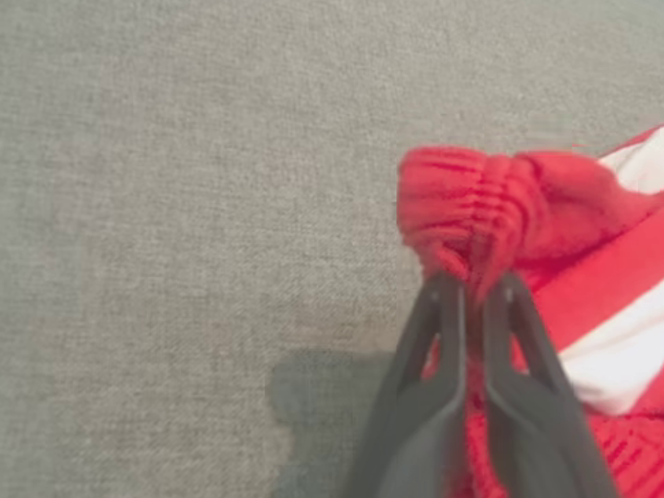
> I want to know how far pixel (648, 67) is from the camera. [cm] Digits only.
29.7
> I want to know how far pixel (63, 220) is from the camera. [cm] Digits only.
17.0
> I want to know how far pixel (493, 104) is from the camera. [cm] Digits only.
23.9
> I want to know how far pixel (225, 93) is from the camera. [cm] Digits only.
20.5
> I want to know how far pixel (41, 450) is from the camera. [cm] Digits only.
14.2
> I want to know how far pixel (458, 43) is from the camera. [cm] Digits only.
25.7
